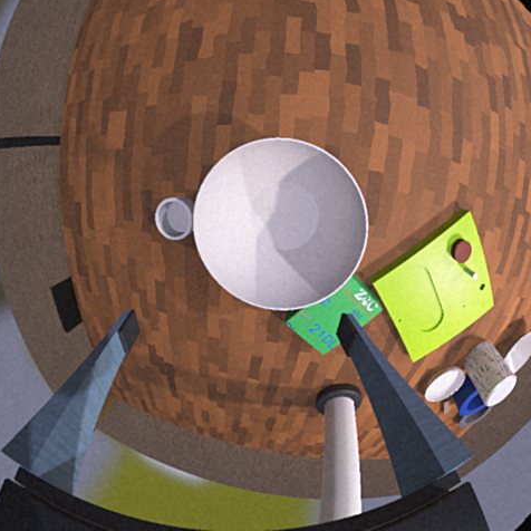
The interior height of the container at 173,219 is 0.9 inches.
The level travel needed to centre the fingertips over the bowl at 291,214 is 0.8 inches.
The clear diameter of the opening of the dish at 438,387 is 3.5 inches.
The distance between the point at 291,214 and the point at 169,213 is 6.8 inches.
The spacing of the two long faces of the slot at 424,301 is 1.8 inches.
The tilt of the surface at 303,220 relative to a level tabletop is 0°.
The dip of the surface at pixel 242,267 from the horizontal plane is 63°.
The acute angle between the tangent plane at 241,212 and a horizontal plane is 51°.
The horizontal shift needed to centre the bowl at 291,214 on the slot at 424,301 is 9.1 inches.
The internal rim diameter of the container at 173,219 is 1.9 inches.
